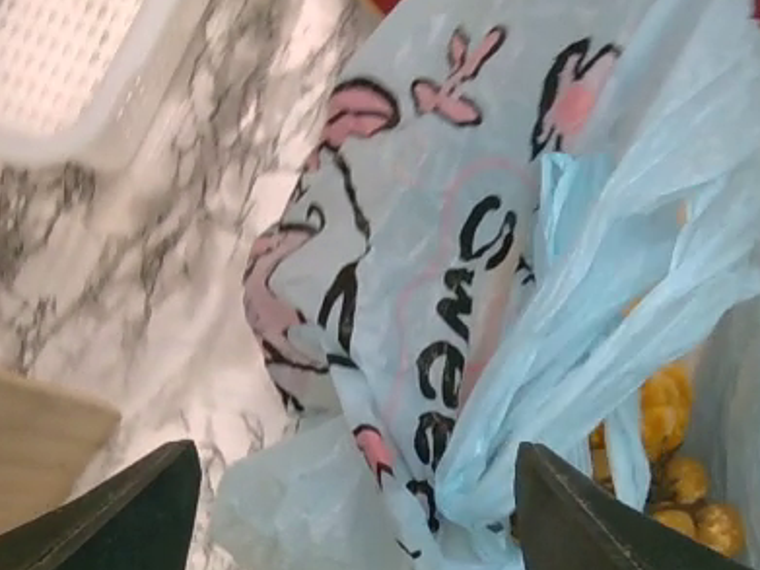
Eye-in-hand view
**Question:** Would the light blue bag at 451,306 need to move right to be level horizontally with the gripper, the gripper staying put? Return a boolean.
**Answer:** false

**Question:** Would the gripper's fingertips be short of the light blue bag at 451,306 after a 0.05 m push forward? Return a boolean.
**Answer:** true

